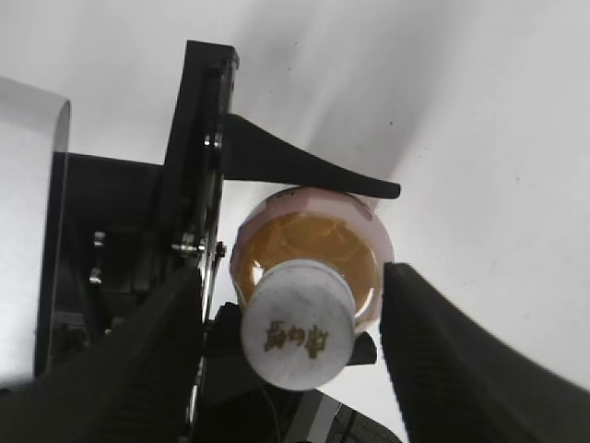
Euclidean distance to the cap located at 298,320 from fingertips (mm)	7
